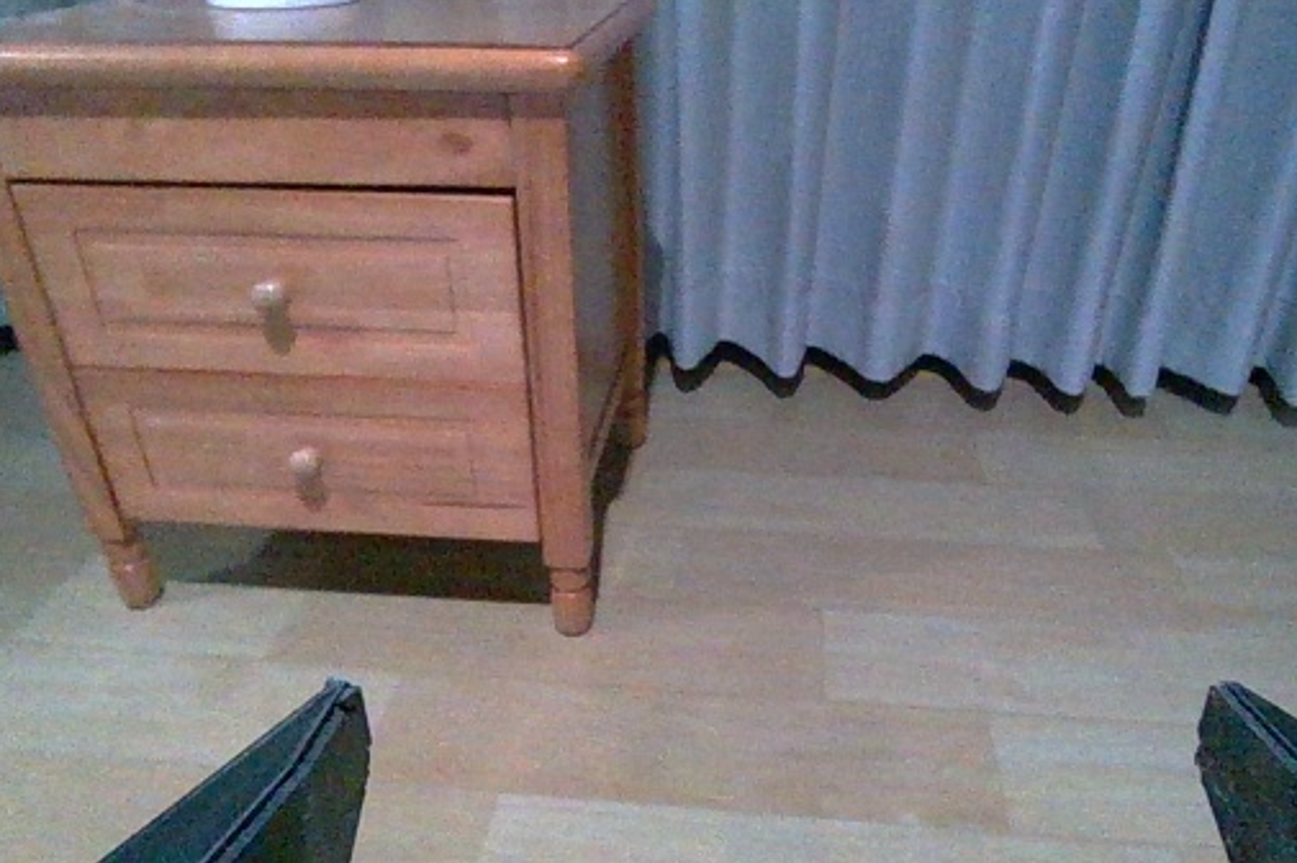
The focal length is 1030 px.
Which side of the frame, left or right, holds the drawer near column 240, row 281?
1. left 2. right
1. left

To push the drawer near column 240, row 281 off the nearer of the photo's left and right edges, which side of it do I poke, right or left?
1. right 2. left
1. right

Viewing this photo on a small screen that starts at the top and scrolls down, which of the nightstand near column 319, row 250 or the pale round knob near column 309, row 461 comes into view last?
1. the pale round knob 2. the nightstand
1. the pale round knob

